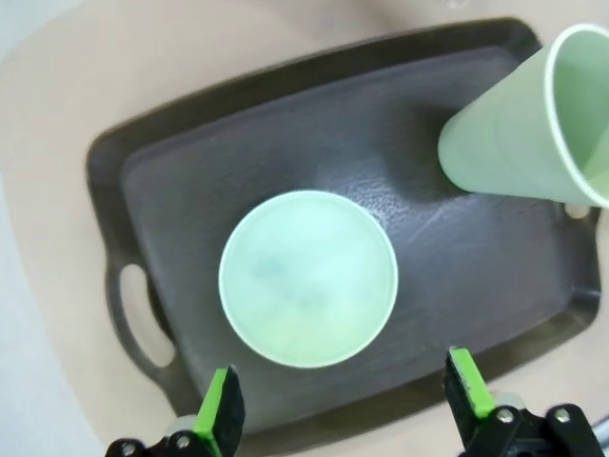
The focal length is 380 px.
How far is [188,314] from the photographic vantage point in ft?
0.944

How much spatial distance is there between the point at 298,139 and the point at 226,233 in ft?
0.297

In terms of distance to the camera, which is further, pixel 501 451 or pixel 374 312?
pixel 374 312

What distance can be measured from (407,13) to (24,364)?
47.1 cm

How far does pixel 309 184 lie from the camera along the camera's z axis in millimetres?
291

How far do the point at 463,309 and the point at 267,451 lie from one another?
0.727ft

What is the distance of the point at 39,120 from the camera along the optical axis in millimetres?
256

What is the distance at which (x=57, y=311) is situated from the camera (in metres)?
0.271

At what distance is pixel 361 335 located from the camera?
25.5cm

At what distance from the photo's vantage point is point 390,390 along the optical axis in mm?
316

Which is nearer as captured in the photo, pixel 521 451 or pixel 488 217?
pixel 521 451

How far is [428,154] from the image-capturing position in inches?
12.03

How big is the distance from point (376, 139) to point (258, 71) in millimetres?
107

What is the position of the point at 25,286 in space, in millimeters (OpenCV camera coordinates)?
(-240, 50, 265)

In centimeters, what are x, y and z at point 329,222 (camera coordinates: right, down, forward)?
(1.7, -0.4, 26.3)

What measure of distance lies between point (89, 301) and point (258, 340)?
0.147m

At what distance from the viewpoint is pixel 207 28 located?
0.273 meters

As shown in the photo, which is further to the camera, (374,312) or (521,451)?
(374,312)

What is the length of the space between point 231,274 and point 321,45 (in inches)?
7.58

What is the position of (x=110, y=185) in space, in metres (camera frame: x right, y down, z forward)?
(-0.151, -0.033, 0.270)

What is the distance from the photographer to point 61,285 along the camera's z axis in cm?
27.0
